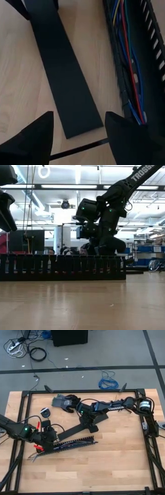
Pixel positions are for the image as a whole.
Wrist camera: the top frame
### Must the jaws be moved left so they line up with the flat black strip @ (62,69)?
Yes

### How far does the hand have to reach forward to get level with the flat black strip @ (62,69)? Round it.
6 in

